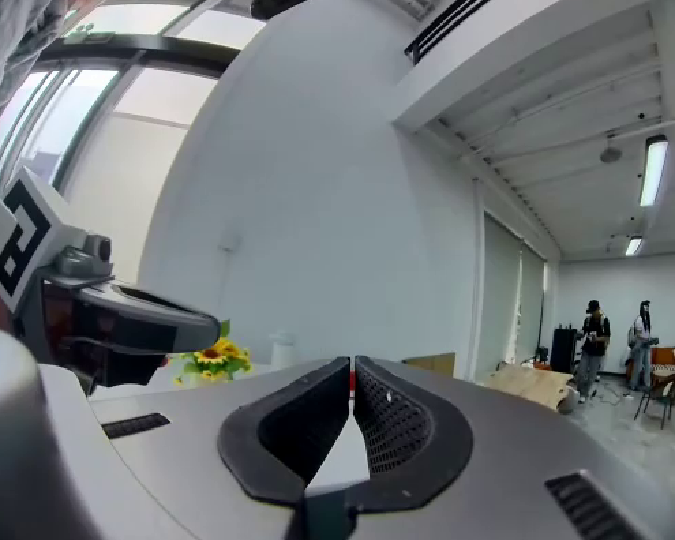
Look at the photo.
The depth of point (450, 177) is 1.540m.
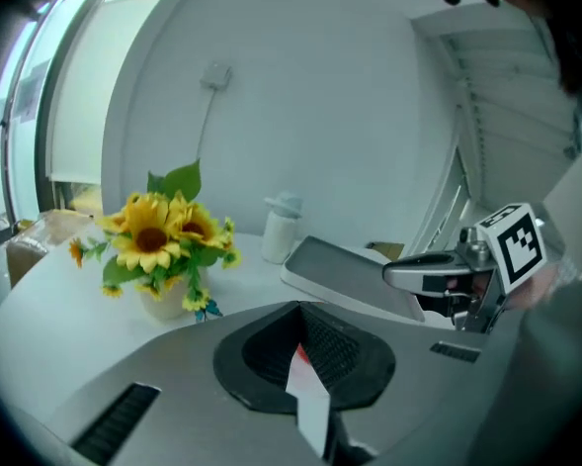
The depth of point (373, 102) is 0.523m.
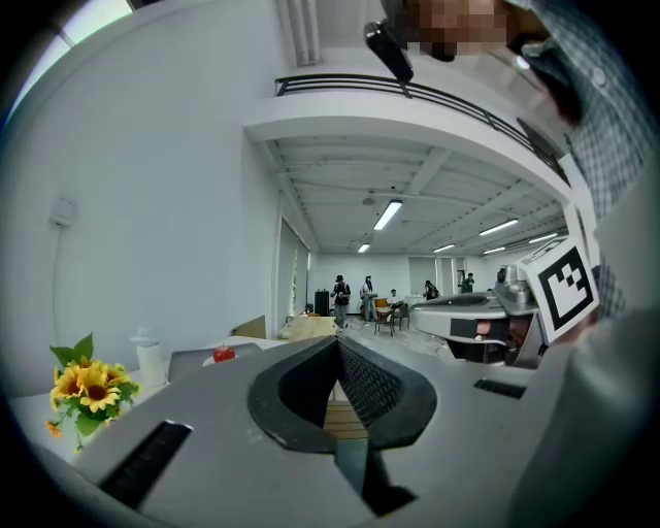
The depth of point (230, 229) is 1.043m.
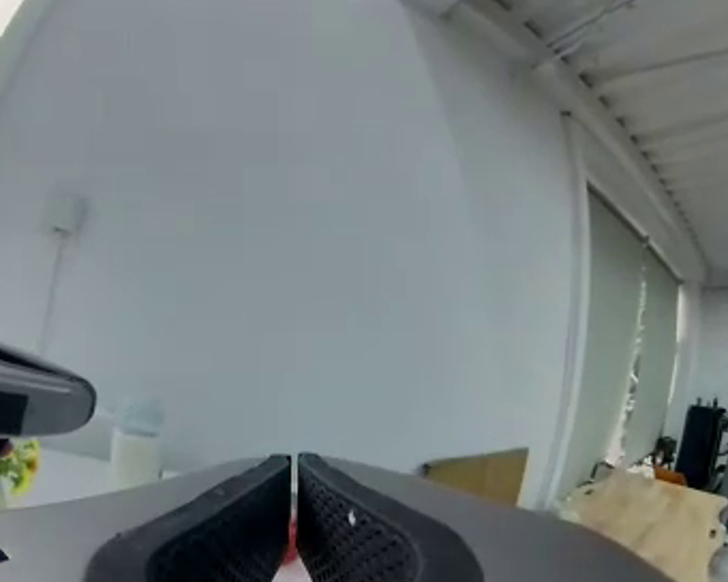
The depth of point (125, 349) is 0.575m.
